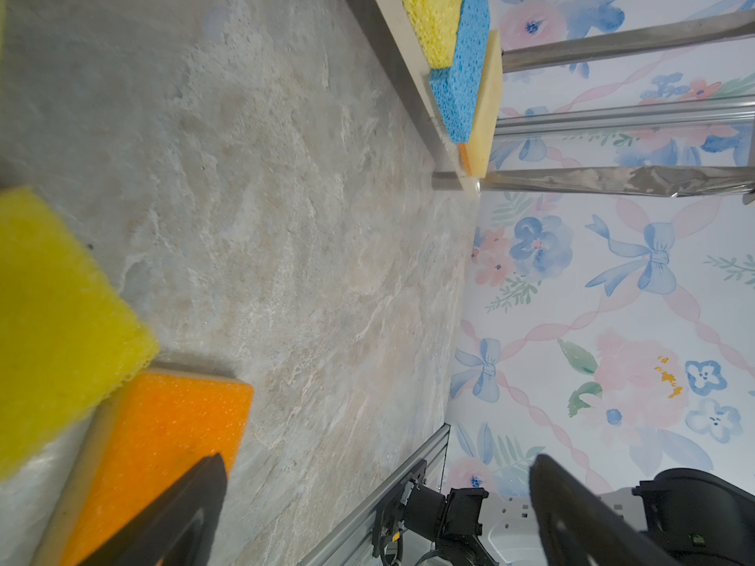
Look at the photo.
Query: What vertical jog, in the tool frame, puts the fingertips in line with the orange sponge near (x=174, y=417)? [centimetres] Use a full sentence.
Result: The up/down offset of the orange sponge near (x=174, y=417) from the tool axis, in the gripper frame, is 2.9 centimetres down.
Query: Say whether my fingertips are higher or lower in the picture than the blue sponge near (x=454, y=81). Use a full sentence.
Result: The fingertips are lower in the picture.
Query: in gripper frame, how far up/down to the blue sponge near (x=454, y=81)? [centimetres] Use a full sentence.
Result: In gripper coordinates, the vertical correction needed to align with the blue sponge near (x=454, y=81) is 11.3 centimetres up.
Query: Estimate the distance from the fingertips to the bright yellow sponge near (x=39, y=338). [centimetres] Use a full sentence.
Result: Right now, the bright yellow sponge near (x=39, y=338) is 11.6 centimetres from the gripper tips.
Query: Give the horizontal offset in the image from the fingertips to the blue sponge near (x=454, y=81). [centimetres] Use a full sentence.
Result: The horizontal offset in the image from the tool tip to the blue sponge near (x=454, y=81) is 6.3 centimetres right.
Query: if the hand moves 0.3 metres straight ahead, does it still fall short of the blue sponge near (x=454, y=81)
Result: no
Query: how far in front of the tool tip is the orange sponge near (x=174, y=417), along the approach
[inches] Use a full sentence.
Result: Depth-wise, along the approach, the orange sponge near (x=174, y=417) lies in front of the fingers by 1.9 inches.
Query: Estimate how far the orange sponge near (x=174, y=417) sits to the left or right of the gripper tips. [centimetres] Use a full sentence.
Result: Relative to the jaws, the side-to-side position of the orange sponge near (x=174, y=417) is 9.3 centimetres left.
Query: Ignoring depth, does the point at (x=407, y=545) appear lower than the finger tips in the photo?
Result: Yes.
